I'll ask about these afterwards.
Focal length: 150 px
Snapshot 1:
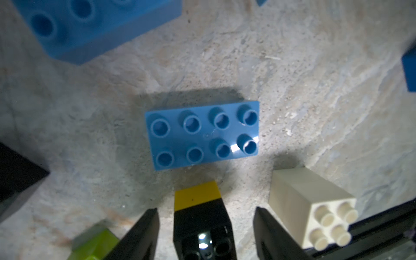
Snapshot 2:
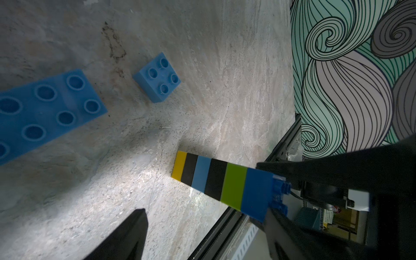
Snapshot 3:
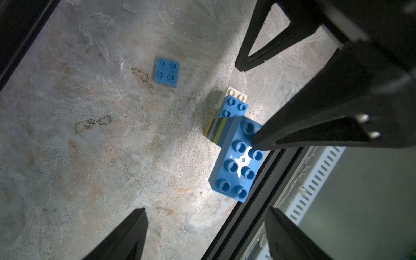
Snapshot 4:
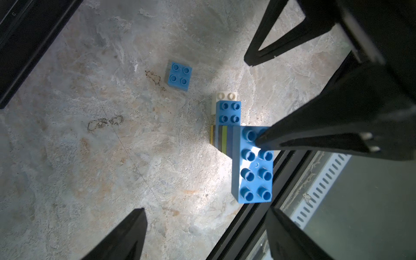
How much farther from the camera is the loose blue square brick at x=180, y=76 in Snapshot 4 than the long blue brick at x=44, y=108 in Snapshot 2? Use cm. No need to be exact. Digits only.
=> 13
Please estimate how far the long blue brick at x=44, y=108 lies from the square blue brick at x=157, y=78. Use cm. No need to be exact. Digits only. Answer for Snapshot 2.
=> 8
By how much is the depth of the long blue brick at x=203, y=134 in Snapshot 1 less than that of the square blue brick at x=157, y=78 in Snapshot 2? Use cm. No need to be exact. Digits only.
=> 5
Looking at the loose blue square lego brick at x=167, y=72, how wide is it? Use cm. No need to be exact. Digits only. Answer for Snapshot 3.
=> 3
